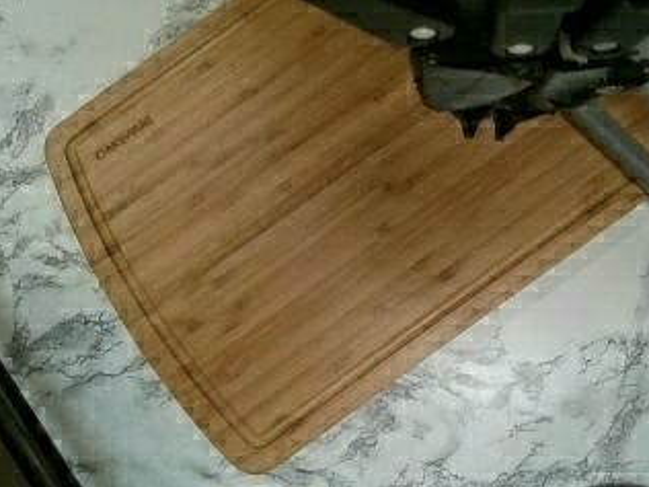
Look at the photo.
Operator: From the camera, how far is the board located at (341, 233)? (Unit: mm) Digits only.
Robot: 436
Operator: How far from the camera would you say the point at (489, 173) is? (Unit: mm) Digits only.
Robot: 423
Operator: distance from camera to the point at (74, 356)? (Unit: mm) Digits only.
Robot: 471
Operator: please estimate depth for the point at (420, 142)
(Unit: mm) Digits only.
Robot: 435
